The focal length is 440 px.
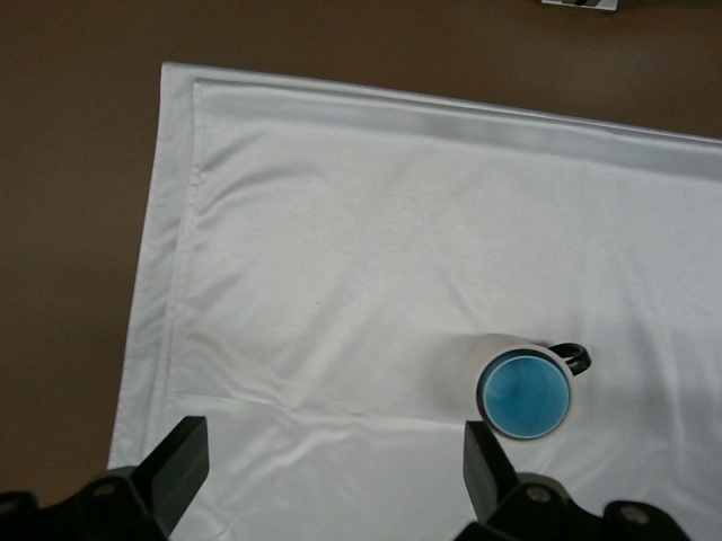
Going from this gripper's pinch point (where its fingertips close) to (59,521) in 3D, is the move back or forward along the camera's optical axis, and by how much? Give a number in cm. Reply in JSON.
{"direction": "back", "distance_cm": 6.3}

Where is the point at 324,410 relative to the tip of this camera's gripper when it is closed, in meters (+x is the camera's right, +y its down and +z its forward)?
(-0.035, 0.090, 0.326)

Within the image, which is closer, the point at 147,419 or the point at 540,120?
the point at 540,120

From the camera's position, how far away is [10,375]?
0.510 meters

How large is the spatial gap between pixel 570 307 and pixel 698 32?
31.9 cm

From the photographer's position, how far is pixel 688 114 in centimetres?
46.1

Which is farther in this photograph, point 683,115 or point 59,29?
point 59,29

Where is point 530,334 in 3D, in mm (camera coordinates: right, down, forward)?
(182, 64, 477)

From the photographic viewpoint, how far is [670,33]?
460 mm

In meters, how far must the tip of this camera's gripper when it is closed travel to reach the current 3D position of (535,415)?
0.296

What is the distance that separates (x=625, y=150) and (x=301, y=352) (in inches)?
16.35

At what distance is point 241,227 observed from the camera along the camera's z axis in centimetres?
49.0

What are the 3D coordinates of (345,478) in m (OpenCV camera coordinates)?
(-0.021, 0.229, 0.491)

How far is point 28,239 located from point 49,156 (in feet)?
0.329

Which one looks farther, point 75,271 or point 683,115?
point 75,271

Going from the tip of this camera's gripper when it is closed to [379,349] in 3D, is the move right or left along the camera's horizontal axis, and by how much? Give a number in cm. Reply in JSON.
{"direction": "right", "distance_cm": 2.7}

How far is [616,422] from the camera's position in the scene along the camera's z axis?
18.68 inches

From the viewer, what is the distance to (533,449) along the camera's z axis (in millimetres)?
480

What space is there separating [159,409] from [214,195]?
25.3cm

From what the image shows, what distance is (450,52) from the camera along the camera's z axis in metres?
0.474

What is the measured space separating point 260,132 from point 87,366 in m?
0.337

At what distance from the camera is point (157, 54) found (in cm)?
49.2

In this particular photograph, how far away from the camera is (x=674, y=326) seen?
1.540 ft

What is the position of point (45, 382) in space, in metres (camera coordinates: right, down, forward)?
(-0.374, 0.126, 0.508)

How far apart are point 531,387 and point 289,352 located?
25.6cm
